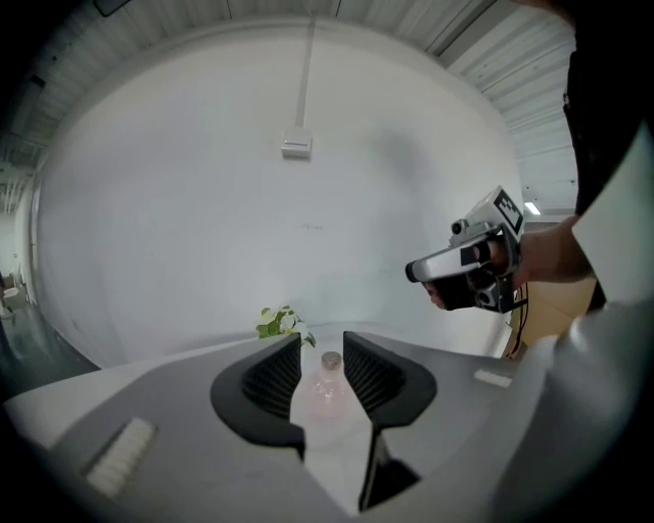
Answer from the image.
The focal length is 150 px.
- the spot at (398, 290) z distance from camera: 0.564 meters.
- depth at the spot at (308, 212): 0.464 meters.
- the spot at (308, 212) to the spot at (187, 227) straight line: 0.398 meters.
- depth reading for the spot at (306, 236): 0.472 meters.
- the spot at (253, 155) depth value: 0.406 meters.
